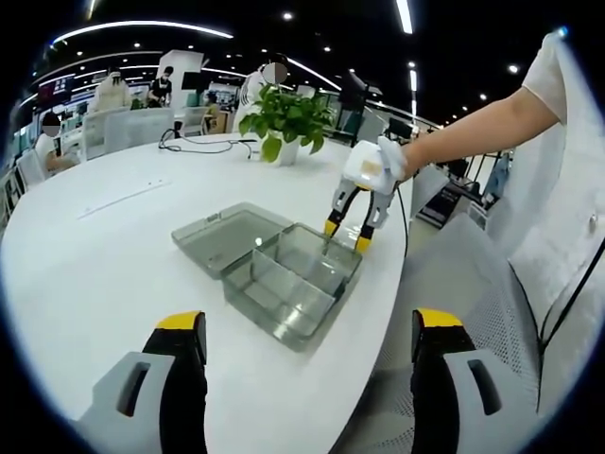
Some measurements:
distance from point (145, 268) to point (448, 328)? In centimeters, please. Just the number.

32.7

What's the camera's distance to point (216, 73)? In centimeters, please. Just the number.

368.7

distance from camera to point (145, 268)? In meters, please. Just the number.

0.206

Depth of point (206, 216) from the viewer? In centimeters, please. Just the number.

34.6

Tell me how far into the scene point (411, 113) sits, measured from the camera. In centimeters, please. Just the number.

410.9

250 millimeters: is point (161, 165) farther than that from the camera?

yes

